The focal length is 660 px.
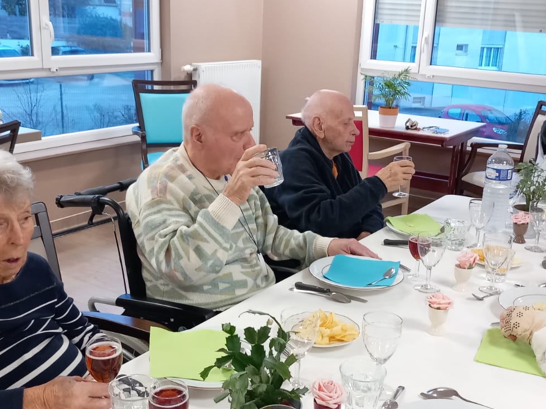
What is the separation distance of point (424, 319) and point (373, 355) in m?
0.37

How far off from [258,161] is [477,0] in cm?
428

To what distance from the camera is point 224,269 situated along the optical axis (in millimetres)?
2035

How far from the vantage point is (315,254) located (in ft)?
7.56

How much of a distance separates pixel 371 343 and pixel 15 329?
2.66 feet

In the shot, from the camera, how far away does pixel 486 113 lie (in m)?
5.73

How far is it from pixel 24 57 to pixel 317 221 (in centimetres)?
288

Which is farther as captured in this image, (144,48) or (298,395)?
(144,48)

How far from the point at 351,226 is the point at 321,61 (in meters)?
3.60

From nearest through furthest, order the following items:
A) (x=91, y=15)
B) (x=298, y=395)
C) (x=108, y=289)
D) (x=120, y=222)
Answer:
(x=298, y=395) < (x=120, y=222) < (x=108, y=289) < (x=91, y=15)

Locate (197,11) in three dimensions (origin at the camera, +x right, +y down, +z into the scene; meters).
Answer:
(-0.62, -1.58, 5.57)

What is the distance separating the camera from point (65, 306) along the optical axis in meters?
1.64

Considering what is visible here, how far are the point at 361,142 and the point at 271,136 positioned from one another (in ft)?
6.87

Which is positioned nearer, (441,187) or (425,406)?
(425,406)

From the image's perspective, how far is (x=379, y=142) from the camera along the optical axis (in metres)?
5.67

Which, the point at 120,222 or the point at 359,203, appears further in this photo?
the point at 359,203

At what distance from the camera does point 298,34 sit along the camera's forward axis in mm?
6065

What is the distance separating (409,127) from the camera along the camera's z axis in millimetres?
4801

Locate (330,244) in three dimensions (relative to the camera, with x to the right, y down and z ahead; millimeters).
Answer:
(195, 136, 2234)

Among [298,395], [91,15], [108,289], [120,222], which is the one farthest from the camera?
[91,15]

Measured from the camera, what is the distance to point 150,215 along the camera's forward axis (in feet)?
6.31

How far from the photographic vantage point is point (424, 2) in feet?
18.4

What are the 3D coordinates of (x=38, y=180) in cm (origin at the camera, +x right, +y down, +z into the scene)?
(-162, -16, 462)
